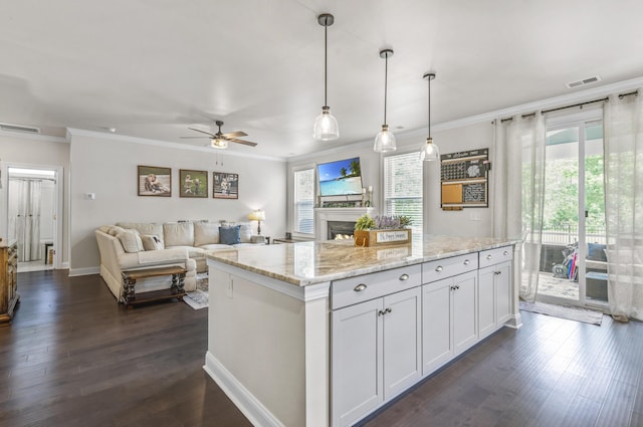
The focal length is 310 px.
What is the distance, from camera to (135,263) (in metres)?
4.07

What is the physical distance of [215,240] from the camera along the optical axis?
6.74 metres

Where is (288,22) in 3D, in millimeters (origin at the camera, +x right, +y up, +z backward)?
(-247, 1443, -2311)

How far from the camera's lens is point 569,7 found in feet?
6.99

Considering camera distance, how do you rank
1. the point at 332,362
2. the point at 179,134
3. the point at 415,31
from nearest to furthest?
the point at 332,362 < the point at 415,31 < the point at 179,134

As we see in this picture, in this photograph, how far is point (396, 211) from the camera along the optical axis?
229 inches

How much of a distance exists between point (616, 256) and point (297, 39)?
4147mm

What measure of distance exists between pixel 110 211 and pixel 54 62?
3.57 metres

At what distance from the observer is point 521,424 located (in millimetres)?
1766

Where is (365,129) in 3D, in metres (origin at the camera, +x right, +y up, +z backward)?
(0.77, 1.49, -5.40)

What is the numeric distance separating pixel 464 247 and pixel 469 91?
84.2 inches

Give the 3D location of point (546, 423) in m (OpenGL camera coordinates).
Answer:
(1.31, -1.22, -1.78)

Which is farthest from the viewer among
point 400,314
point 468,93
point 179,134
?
point 179,134

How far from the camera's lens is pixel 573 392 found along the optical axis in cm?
208

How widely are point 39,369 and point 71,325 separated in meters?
1.03

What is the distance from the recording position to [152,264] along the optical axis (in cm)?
423

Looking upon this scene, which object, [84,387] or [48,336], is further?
[48,336]

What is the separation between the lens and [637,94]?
11.0 feet

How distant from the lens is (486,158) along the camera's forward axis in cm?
453

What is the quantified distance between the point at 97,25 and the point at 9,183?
637 centimetres

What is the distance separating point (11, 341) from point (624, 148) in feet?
21.6

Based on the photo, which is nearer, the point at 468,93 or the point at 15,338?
the point at 15,338
